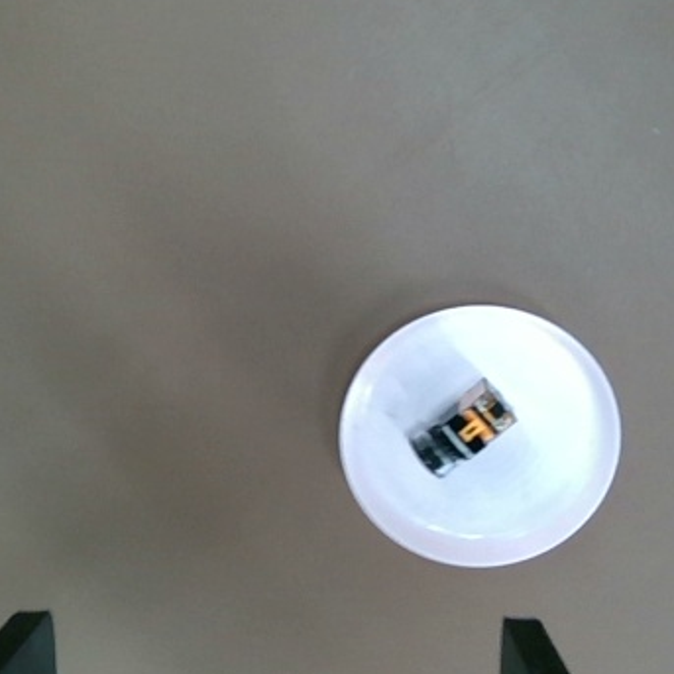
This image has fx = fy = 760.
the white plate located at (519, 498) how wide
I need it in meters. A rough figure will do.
0.19 meters

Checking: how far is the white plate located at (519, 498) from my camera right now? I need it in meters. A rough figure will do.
0.53 meters

